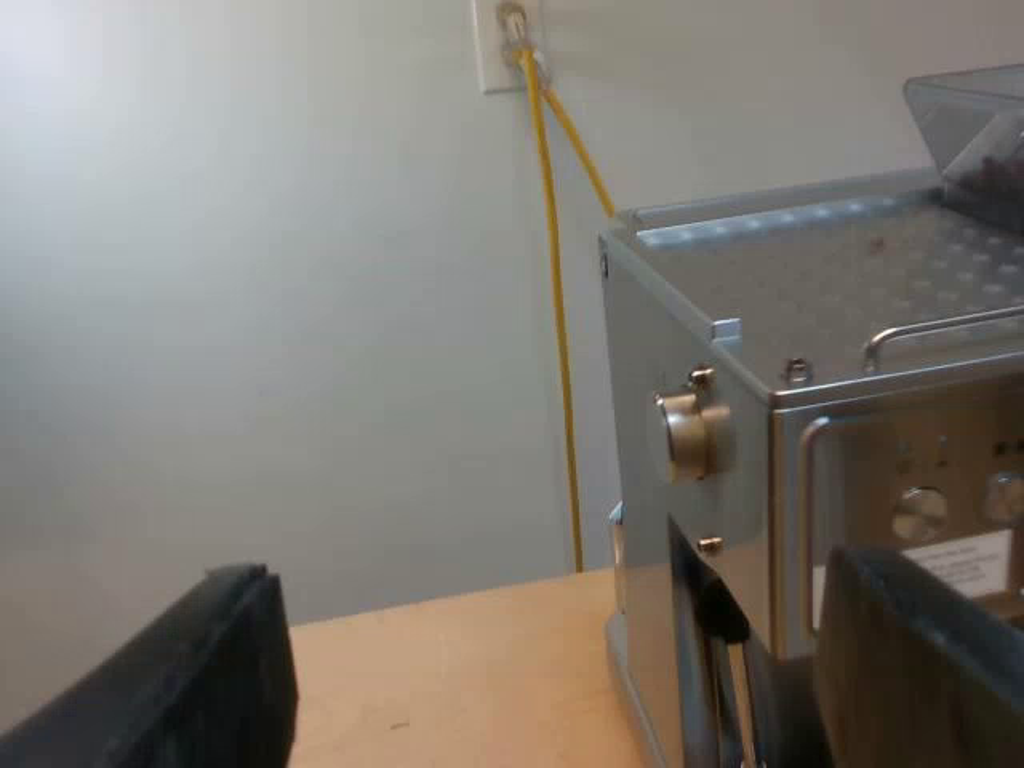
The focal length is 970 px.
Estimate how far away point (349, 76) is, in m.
1.10
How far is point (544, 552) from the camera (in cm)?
135.3
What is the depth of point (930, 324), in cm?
30.0
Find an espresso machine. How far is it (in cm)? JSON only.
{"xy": [816, 343], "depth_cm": 32.7}
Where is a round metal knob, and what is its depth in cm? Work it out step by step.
Pixel: (677, 432)
Opposite edges: (673, 393), (682, 479)
Size in pixels = √((682 - 673)² + (479 - 393)²) = 86 px
True size ≈ 3.4 cm
Distance = focal length × true size / size in pixels = 970 × 3.4 / 86 = 38.3 cm
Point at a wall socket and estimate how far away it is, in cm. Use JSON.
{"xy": [496, 79], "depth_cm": 111.9}
